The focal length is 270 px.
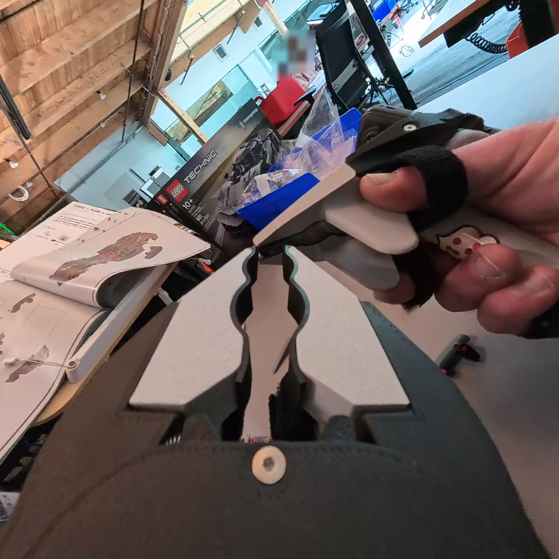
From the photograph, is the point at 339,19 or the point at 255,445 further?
the point at 339,19

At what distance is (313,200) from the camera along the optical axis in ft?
0.463

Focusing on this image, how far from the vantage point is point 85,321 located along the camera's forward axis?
0.363 metres

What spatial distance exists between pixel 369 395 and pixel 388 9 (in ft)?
14.162

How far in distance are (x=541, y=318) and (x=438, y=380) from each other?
97 millimetres

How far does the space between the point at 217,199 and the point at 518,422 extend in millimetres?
648

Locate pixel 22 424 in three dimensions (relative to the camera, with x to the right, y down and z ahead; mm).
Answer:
(-291, 163, 300)

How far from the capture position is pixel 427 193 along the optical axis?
0.419 feet

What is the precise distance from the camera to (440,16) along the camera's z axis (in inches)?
53.58

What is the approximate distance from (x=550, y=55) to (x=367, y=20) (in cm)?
117.0

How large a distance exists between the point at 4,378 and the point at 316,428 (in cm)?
38.6

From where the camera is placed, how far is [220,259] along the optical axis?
701 millimetres

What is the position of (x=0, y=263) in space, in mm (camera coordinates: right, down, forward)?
(-482, -27, 452)

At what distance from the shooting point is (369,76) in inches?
90.88

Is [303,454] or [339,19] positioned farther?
[339,19]

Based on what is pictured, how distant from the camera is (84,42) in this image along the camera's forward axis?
3750 millimetres

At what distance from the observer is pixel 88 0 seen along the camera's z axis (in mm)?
3598

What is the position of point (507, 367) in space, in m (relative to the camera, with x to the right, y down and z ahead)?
(0.157, 0.060, 0.193)

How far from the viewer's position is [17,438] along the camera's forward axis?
0.291m

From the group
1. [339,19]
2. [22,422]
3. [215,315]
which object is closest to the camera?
[215,315]

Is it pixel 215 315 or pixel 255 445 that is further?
pixel 215 315

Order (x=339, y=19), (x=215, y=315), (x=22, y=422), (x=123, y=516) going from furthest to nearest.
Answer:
1. (x=339, y=19)
2. (x=22, y=422)
3. (x=215, y=315)
4. (x=123, y=516)

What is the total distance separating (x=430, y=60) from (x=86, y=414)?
4.350 metres
